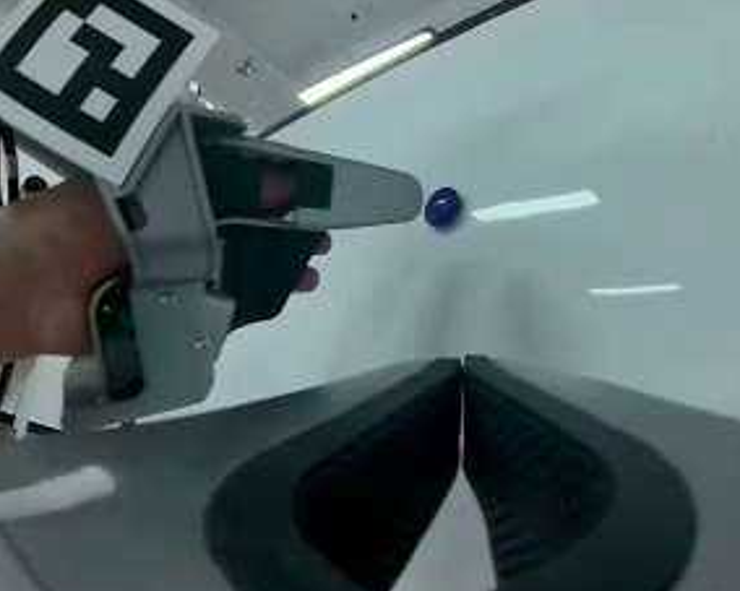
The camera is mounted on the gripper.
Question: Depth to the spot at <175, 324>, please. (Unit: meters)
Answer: 0.148 m

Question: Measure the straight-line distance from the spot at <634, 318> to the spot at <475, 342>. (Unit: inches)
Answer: 3.4 in

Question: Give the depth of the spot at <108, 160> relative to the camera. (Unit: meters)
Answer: 0.107 m

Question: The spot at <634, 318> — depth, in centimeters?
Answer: 15.3 cm

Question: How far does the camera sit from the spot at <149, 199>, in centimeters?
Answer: 11.7 cm

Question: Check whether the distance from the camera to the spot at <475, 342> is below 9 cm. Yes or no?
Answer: no

